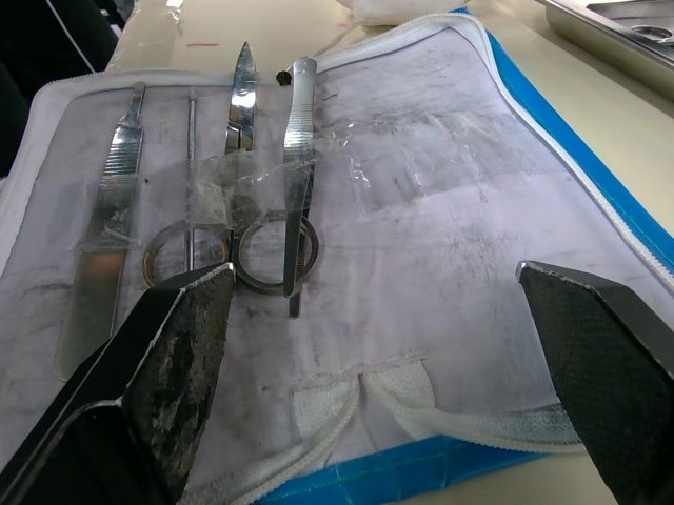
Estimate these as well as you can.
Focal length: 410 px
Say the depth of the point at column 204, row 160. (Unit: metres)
0.126 metres

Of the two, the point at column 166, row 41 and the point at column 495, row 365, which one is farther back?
the point at column 166, row 41

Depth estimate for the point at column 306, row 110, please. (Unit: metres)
0.143 metres

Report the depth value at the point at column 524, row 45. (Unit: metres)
0.193 metres

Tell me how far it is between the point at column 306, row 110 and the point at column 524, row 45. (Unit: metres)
0.121 metres

